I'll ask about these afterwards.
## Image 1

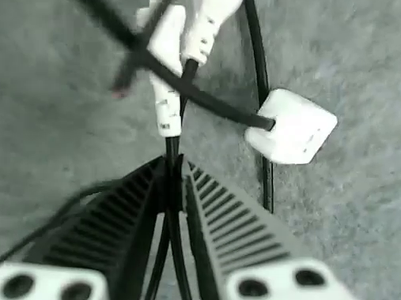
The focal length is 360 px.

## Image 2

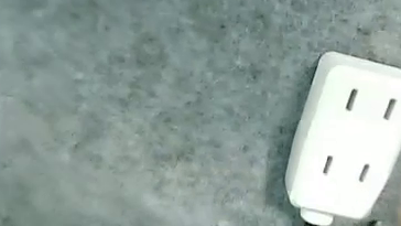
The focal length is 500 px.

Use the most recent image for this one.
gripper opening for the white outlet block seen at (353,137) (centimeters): 3.2
